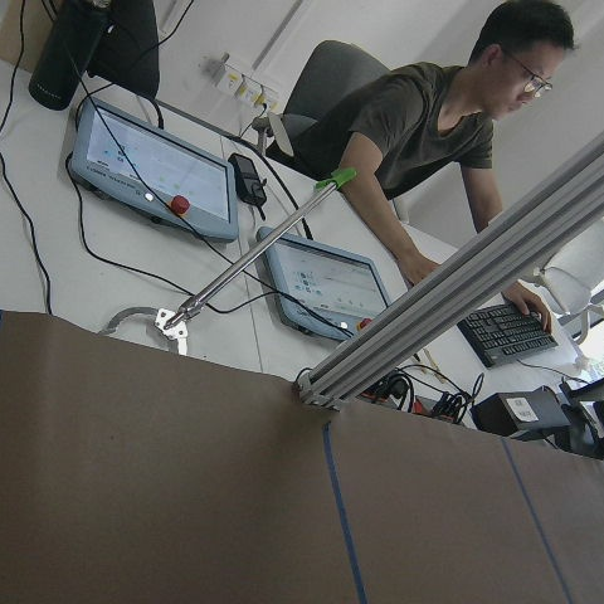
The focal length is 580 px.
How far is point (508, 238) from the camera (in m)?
0.53
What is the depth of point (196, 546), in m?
0.53
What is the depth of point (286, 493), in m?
0.63
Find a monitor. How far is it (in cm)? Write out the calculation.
Position in the image: (112, 141)
Opposite edges: (77, 136), (236, 212)
Size in the image = √((236 − 77)² + (212 − 136)²) = 176 px
Physical size ≈ 29.2 cm
Depth = focal length × physical size / size in the image = 580 × 29.2 / 176 = 96.2 cm
